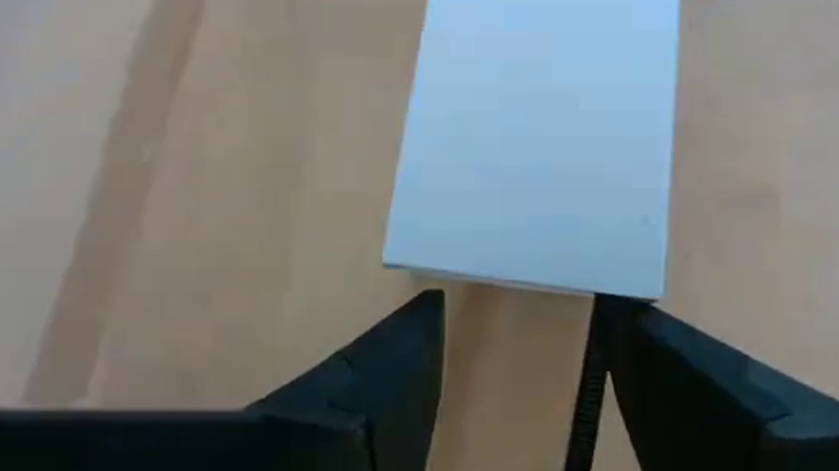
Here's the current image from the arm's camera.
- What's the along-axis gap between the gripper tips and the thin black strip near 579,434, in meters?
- 0.014 meters.
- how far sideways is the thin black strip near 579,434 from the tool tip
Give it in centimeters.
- Right by 1.6 centimeters.
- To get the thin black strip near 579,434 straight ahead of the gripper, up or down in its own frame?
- Down.
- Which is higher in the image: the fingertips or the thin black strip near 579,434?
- The fingertips.
